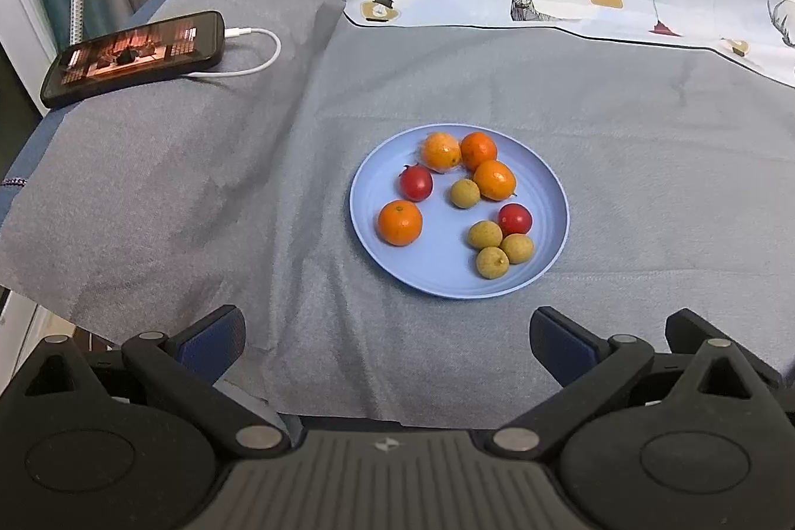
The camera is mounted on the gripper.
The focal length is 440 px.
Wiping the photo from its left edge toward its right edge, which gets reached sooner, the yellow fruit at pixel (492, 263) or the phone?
the phone
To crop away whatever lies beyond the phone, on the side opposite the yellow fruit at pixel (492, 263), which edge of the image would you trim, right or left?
left
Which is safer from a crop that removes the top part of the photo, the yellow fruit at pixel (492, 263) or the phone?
the yellow fruit
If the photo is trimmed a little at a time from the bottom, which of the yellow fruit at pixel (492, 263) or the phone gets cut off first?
the yellow fruit
